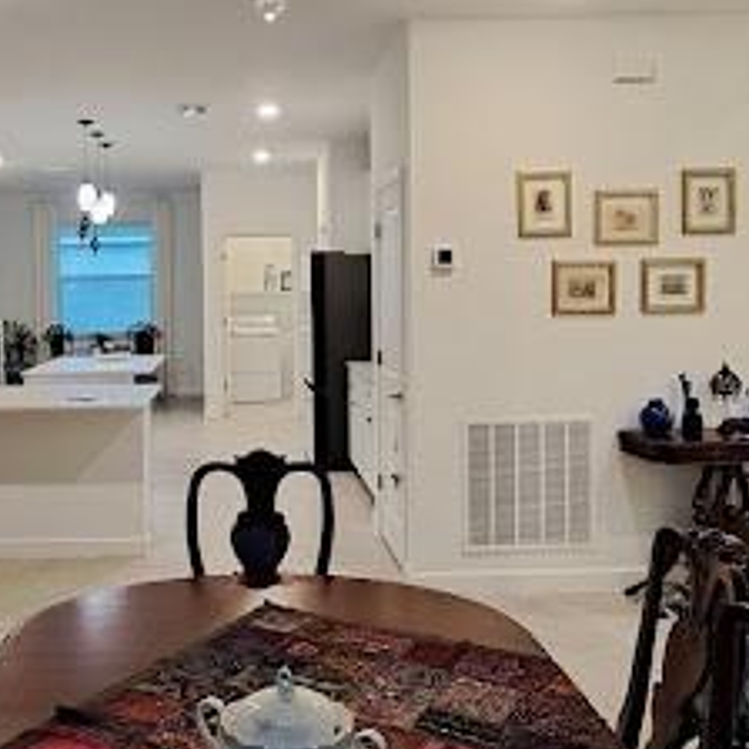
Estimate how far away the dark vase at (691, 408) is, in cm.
458.2
